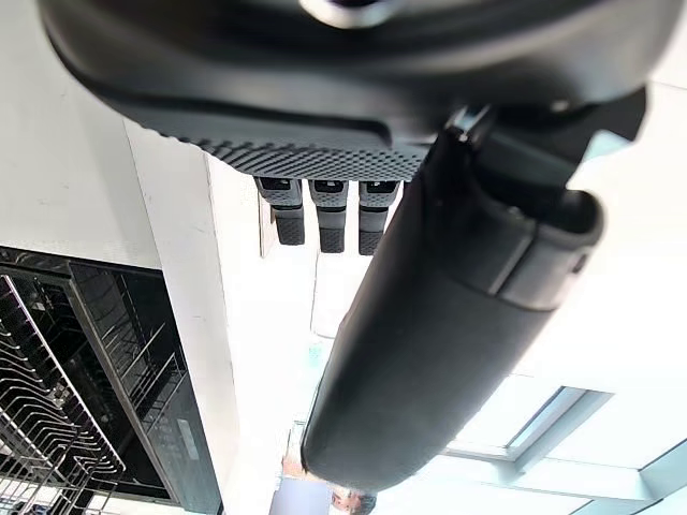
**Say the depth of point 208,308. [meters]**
It's 0.242 m away.

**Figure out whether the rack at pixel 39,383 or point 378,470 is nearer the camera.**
Point 378,470 is closer.

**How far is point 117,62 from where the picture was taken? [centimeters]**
4.6 cm or so.

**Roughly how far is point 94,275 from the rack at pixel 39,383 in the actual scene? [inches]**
Straight line: 11.5 in.

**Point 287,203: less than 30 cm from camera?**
Yes

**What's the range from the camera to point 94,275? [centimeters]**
I'd say 28.5 cm.

